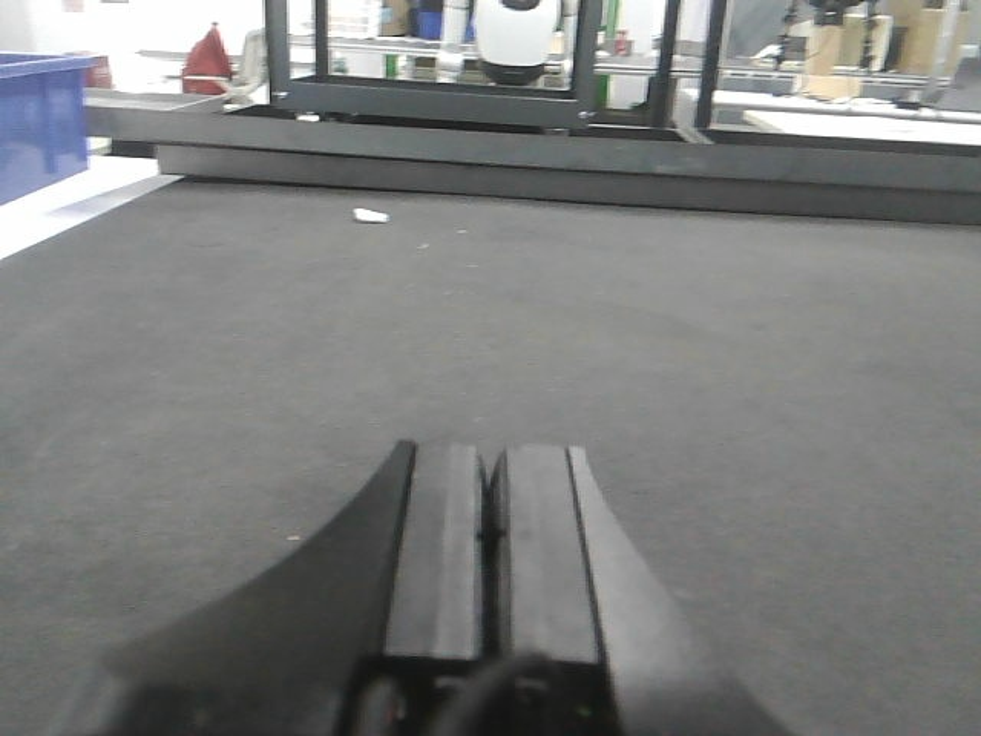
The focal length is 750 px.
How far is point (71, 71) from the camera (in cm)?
97.2
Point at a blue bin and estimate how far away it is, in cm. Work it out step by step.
Location: (39, 123)
Edges: (45, 55), (45, 186)
Size in pixels = 186 - 55 = 131 px
True size ≈ 15.5 cm
Distance from the camera = focal length × true size / size in pixels = 750 × 15.5 / 131 = 88.7 cm
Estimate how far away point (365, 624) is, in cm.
7.2
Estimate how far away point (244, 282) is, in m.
0.64
